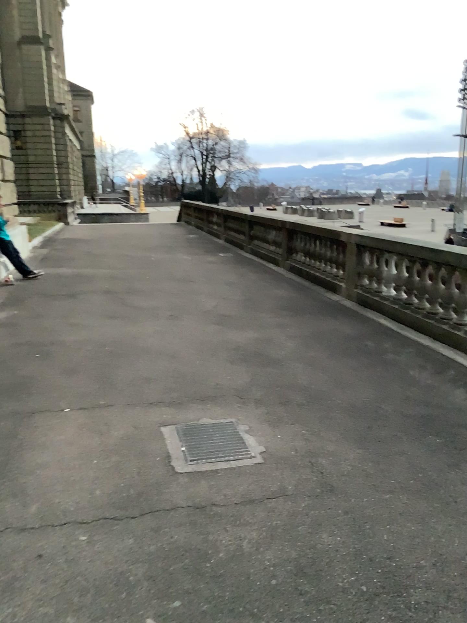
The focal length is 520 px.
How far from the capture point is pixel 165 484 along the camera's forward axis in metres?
3.00

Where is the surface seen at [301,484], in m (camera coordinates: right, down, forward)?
(0.40, 1.05, 3.03)

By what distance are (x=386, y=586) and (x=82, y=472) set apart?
179cm

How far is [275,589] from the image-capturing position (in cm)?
226

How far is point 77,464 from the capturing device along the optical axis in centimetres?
317

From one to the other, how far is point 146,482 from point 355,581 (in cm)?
128

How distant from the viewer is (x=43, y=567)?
2.33 metres

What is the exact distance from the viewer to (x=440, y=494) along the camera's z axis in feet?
9.79

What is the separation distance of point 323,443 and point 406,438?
609 millimetres

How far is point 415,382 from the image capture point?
4676 mm

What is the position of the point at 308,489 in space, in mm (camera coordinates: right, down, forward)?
(441, 1064, 2986)

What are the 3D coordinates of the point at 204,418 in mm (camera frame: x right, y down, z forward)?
(-210, 847, 3852)

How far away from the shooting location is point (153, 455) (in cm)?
331

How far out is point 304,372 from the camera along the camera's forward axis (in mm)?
4820

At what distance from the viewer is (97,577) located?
2.29m

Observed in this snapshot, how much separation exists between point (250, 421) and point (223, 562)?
1492 millimetres
